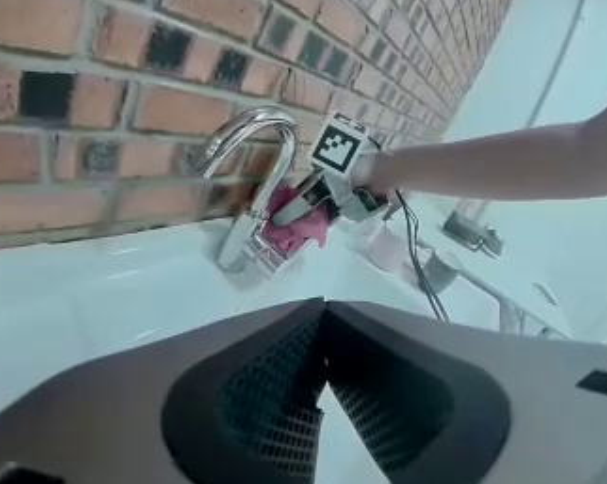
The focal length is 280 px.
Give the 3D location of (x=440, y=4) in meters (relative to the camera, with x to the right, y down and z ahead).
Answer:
(0.326, -0.545, 0.465)

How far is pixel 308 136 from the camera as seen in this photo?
0.479 metres

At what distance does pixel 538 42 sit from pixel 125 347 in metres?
1.865

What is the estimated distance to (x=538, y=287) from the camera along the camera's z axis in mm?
1107

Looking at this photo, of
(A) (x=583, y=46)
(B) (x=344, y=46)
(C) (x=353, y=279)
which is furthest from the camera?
(A) (x=583, y=46)

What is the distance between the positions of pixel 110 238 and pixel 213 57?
9.85 inches

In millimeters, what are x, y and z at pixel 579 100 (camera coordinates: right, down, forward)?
(1383, -603, 915)

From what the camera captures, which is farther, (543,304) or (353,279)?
(543,304)

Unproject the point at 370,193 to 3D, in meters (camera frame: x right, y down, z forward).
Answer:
(0.101, -0.071, 0.417)

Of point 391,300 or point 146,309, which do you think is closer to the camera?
point 146,309

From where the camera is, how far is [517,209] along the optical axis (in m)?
1.264

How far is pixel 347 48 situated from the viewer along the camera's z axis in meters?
0.377

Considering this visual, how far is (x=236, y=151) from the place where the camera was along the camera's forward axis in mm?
381

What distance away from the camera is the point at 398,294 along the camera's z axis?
2.089 feet

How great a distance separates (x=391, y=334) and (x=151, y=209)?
1.140 feet

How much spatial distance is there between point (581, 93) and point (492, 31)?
0.577 meters

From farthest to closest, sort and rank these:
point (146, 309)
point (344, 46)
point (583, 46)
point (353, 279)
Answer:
1. point (583, 46)
2. point (353, 279)
3. point (344, 46)
4. point (146, 309)

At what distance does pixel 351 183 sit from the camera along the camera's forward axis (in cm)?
39.7

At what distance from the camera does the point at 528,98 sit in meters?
1.051

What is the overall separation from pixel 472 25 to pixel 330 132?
876 millimetres

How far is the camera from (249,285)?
45.2 centimetres

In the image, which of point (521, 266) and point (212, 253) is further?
point (521, 266)

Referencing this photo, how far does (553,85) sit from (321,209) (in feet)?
4.904
